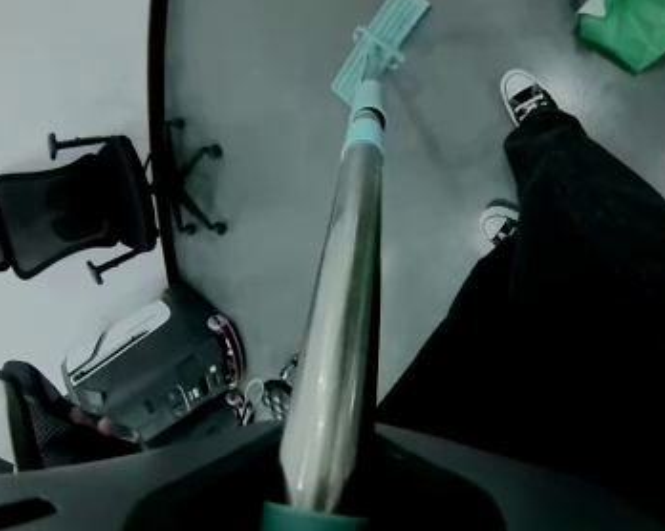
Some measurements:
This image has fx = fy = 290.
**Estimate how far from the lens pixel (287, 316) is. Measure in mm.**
1392 millimeters

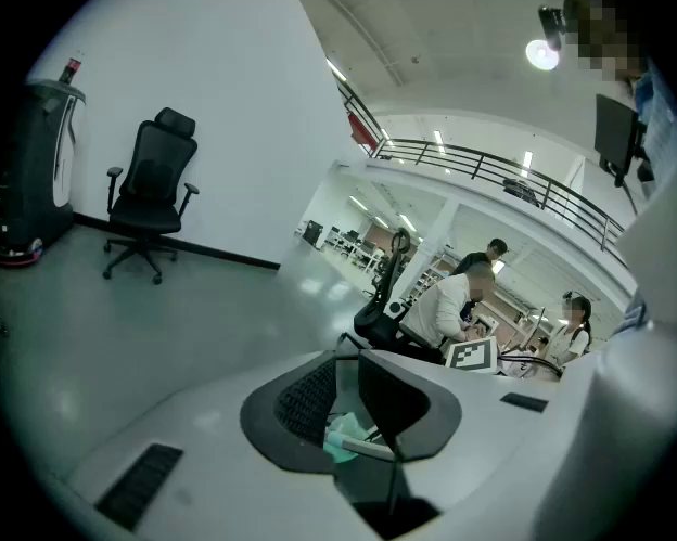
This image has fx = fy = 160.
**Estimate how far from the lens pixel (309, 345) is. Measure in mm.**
1311 millimeters

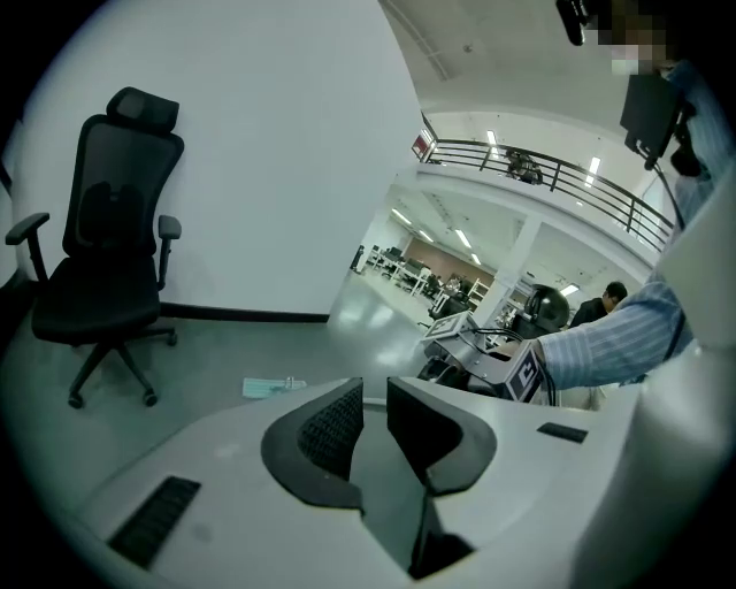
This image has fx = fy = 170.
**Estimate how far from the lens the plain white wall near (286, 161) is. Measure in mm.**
805 millimeters

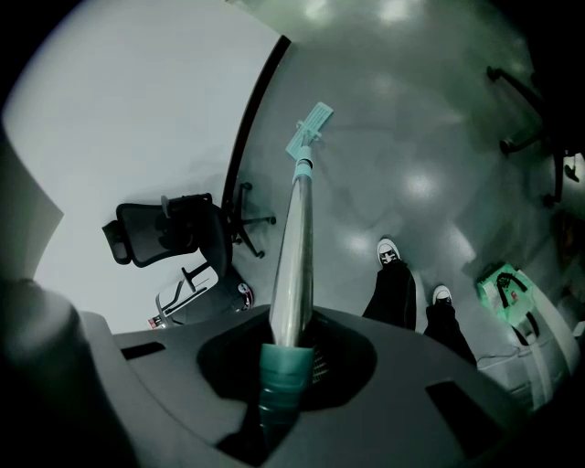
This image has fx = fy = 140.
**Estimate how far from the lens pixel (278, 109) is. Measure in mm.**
771 millimeters

